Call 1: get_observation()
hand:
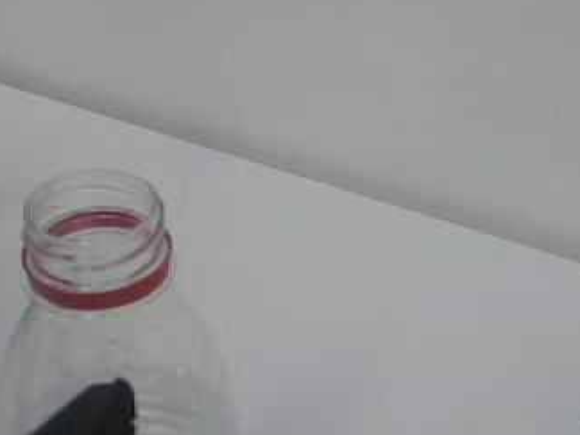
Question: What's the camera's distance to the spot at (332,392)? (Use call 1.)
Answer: 44.4 cm.

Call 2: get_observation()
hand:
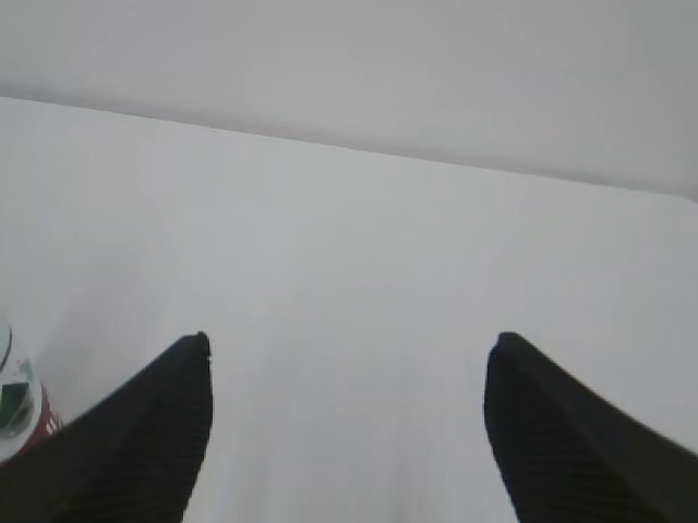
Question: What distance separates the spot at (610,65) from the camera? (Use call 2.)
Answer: 43.9 cm.

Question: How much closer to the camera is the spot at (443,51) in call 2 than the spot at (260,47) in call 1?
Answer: 13.1 cm.

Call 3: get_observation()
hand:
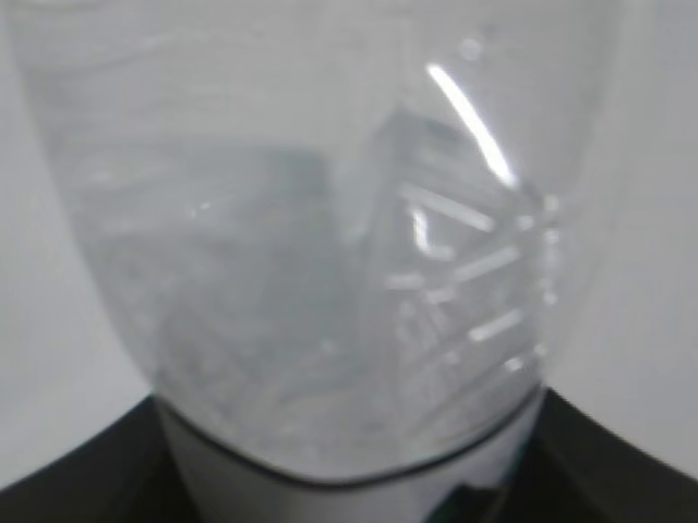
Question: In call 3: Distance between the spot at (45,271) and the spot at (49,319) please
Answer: 2.7 cm.

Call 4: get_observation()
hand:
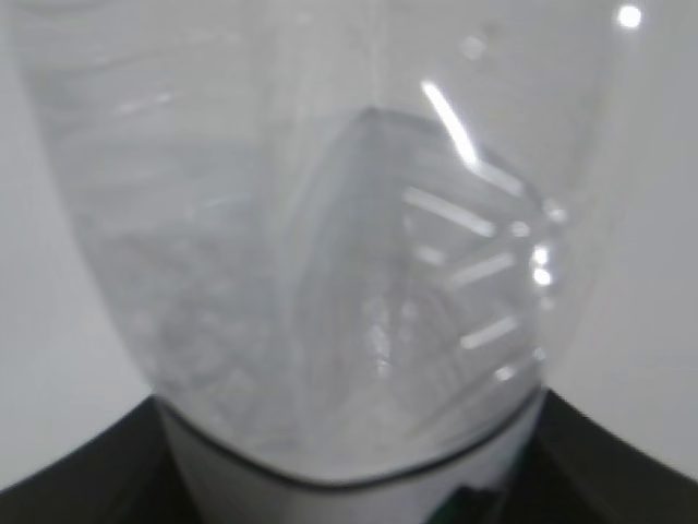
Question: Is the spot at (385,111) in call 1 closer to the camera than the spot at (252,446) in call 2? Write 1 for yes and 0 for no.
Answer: 0

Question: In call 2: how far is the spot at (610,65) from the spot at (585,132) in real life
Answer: 6.5 cm.

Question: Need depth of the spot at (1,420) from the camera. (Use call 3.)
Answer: 26.7 cm.

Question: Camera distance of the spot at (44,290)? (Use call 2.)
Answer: 35.8 cm.

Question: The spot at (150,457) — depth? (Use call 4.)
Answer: 7.3 cm.

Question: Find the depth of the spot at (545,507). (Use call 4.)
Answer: 7.2 cm.

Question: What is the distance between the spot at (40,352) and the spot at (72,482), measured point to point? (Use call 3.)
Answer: 26.5 cm.

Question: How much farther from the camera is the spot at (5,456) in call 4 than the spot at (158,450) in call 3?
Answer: 14.4 cm.

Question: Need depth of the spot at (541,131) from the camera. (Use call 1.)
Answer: 51.3 cm.

